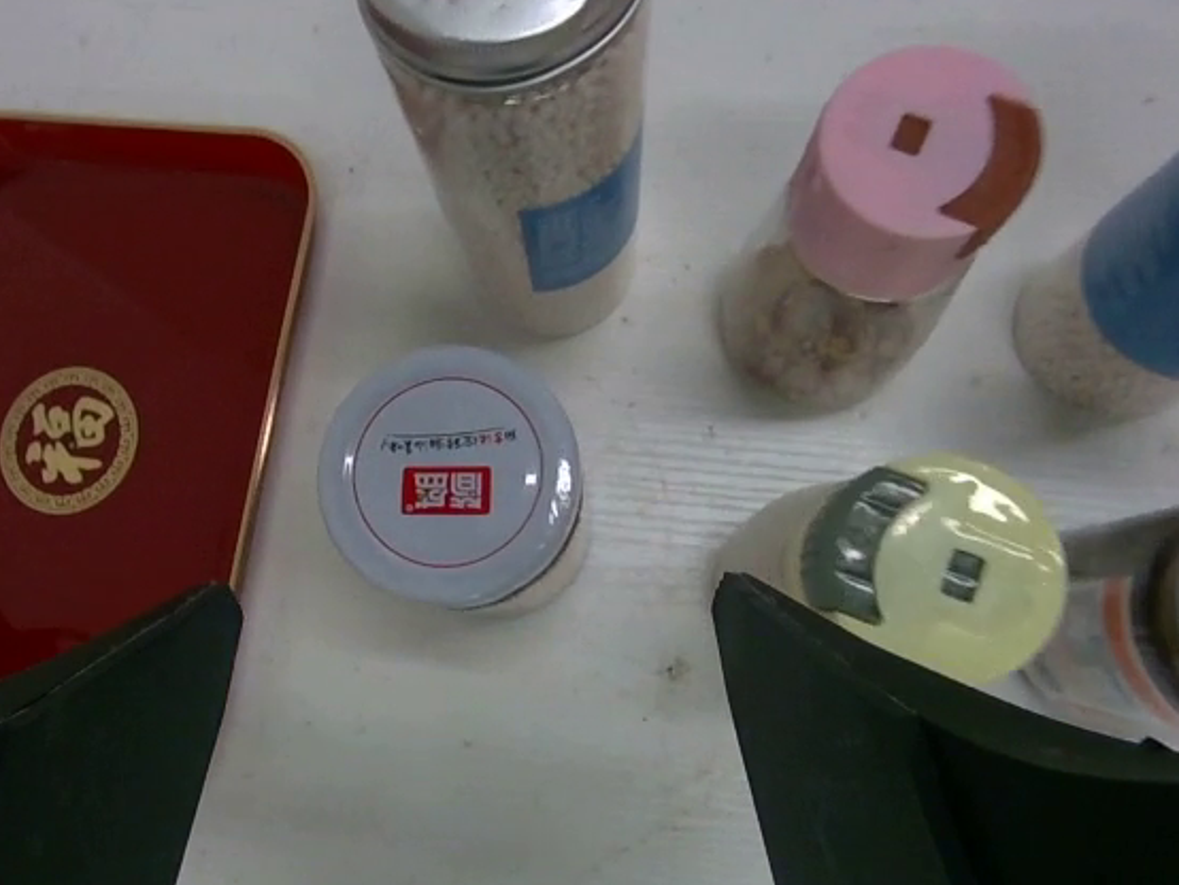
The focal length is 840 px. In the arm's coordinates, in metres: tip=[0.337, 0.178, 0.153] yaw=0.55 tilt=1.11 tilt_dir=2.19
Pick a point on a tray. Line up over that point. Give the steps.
Tray: at (52, 435)
Spot straight below the gripper: (543, 639)
Offset right in the image: about -0.180 m
Offset up in the image: about 0.079 m
Image right, in the arm's axes = (cos(yaw), sin(yaw)) = (cos(0.55), sin(0.55)) = (0.853, 0.523)
Image up, in the arm's axes = (-sin(yaw), cos(yaw)) = (-0.523, 0.853)
Move = offset right * image right + offset up * image up = -0.180 * (0.853, 0.523) + 0.079 * (-0.523, 0.853) = (-0.195, -0.027) m
Target = tip + move = (0.337, 0.178) + (-0.195, -0.027) = (0.142, 0.151) m
Length of the move = sqrt((-0.195)^2 + (-0.027)^2) = 0.197 m
Lined up to begin with (within 0.02 m)? 0.197 >= 0.02, so no
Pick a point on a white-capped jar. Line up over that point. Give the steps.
White-capped jar: at (447, 462)
Spot straight below the gripper: (543, 639)
Offset right in the image: about -0.011 m
Offset up in the image: about 0.035 m
Image right, in the arm's axes = (cos(yaw), sin(yaw)) = (cos(0.55), sin(0.55)) = (0.853, 0.523)
Image up, in the arm's axes = (-sin(yaw), cos(yaw)) = (-0.523, 0.853)
Move = offset right * image right + offset up * image up = -0.011 * (0.853, 0.523) + 0.035 * (-0.523, 0.853) = (-0.028, 0.024) m
Target = tip + move = (0.337, 0.178) + (-0.028, 0.024) = (0.309, 0.202) m
Length of the move = sqrt((-0.028)^2 + 0.024^2) = 0.037 m
Lined up to begin with (within 0.02 m)? 0.037 >= 0.02, so no
